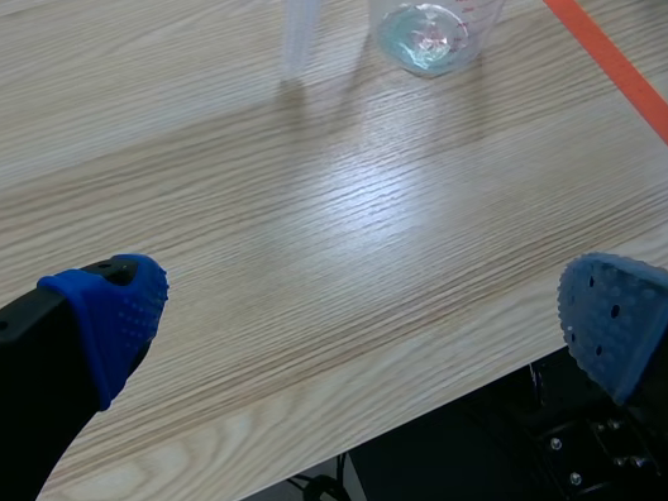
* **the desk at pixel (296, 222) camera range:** 27 centimetres
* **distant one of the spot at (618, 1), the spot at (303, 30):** The spot at (618, 1)
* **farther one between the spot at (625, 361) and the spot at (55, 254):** The spot at (55, 254)
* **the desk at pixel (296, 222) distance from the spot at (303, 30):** 11 centimetres
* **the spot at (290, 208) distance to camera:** 27 centimetres
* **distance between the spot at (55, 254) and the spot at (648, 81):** 36 centimetres
